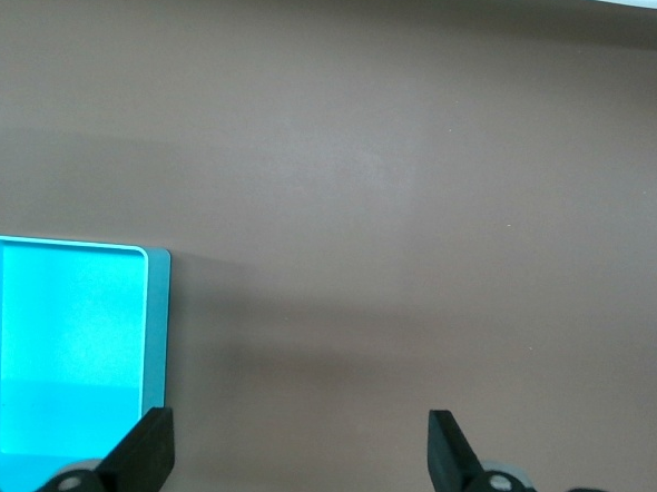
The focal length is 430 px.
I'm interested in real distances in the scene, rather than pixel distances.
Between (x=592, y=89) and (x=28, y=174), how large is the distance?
2.483 feet

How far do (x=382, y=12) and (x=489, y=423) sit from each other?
1.895ft

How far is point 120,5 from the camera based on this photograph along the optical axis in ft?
1.82

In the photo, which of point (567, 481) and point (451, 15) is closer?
point (451, 15)

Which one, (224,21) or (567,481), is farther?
(567,481)

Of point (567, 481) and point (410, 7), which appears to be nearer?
point (410, 7)

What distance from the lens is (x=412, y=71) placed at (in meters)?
0.57

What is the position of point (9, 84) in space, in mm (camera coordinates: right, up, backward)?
(-413, 209, -560)

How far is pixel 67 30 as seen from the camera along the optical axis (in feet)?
1.82

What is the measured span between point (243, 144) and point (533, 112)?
388 millimetres

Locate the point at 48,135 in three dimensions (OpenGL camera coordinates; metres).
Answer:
(-0.367, 0.145, -0.565)

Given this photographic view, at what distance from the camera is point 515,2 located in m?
0.56

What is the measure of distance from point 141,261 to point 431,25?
494 mm

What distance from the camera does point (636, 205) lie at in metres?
0.58

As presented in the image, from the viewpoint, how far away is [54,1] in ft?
1.82

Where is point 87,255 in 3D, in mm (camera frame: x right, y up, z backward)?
(-325, -13, -579)

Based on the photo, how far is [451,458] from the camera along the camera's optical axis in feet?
0.39

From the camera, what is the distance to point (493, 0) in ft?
1.85

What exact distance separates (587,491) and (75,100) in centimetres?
65.4

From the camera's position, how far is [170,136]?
0.57m

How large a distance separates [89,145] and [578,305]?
696 millimetres
